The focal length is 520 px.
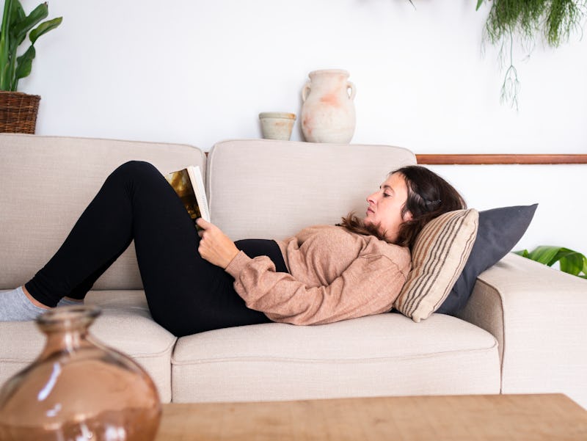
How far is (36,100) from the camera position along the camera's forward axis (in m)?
1.98

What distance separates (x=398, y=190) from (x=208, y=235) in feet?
1.84

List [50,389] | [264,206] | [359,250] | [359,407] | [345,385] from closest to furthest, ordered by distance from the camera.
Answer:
1. [50,389]
2. [359,407]
3. [345,385]
4. [359,250]
5. [264,206]

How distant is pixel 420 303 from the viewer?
1247 millimetres

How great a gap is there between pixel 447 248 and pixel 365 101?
116 centimetres

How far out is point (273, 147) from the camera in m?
1.78

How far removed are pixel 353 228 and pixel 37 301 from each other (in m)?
0.83

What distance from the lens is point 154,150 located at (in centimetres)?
175

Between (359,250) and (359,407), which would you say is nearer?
(359,407)

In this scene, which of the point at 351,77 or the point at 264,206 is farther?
the point at 351,77

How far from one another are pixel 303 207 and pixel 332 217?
99 millimetres

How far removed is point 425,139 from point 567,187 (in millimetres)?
669

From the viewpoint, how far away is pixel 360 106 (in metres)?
2.26

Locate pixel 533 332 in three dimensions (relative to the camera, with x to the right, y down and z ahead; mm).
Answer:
(571, 265, 1241)

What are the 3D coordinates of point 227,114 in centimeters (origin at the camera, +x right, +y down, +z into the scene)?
(-28, -45, 220)

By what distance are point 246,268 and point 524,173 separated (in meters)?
1.56

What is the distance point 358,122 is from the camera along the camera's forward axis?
226 cm

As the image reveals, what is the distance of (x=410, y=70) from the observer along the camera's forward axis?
7.39ft

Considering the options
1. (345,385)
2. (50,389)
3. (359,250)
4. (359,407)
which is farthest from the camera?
(359,250)

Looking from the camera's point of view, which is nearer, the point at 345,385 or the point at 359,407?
the point at 359,407

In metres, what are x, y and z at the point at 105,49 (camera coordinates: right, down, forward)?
(-0.77, -0.70, 2.12)

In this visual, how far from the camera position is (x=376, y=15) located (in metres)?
2.22

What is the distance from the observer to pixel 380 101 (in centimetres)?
226
